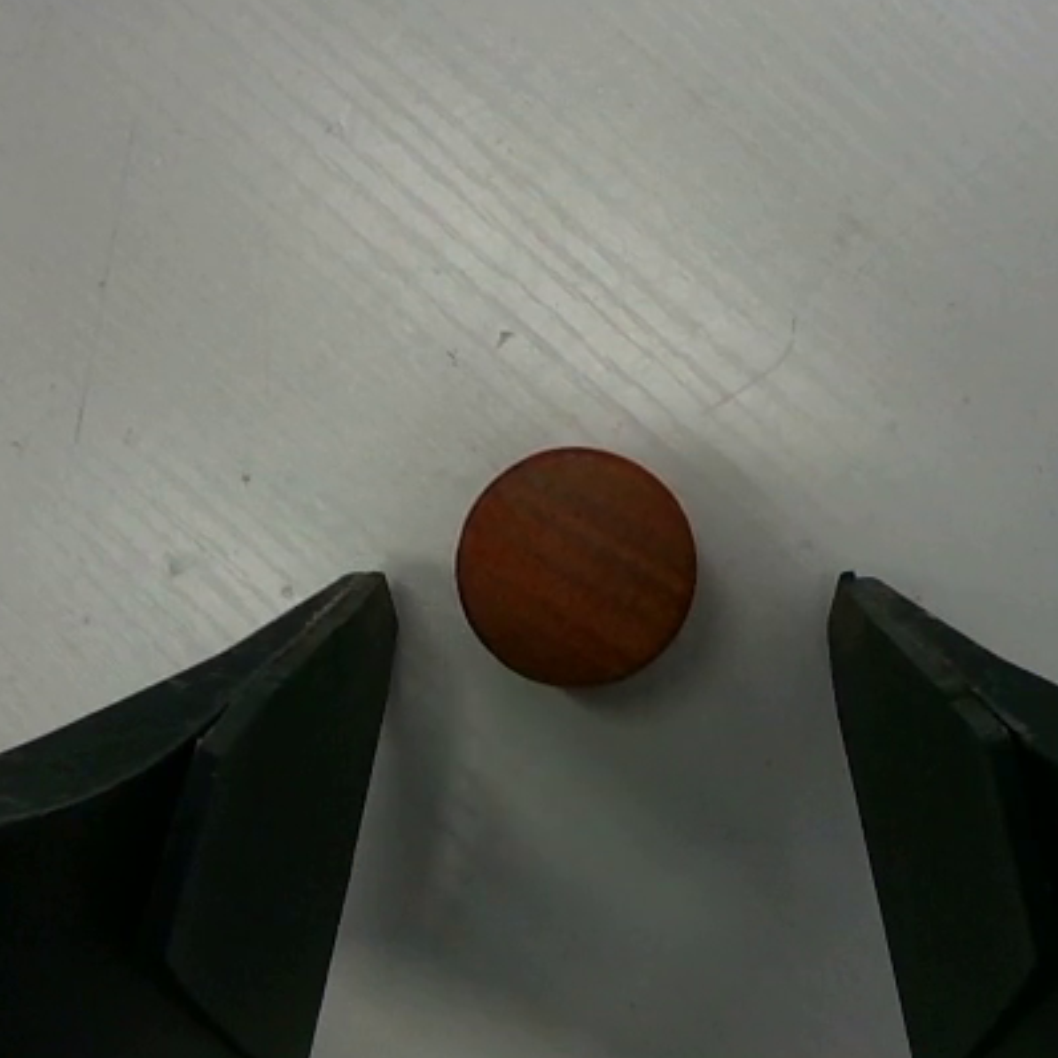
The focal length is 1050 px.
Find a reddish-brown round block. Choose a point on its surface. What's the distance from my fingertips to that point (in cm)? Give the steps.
Where the fingertips would meet: at (605, 600), depth ≈ 14.9 cm
Reddish-brown round block: at (575, 562), depth ≈ 13.3 cm
Forward = object depth - fingertip depth = 13.3 - 14.9 = -1.6 cm
Right of the fingertips ≈ -0.4 cm
Down from the fingertips ≈ -0.7 cm
Distance = √(forward² + right² + down²) = √((-1.6)² + (-0.4)² + (-0.7)²) = 1.8 cm
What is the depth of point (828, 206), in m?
0.154
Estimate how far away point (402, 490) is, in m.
0.154
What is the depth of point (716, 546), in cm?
15.2
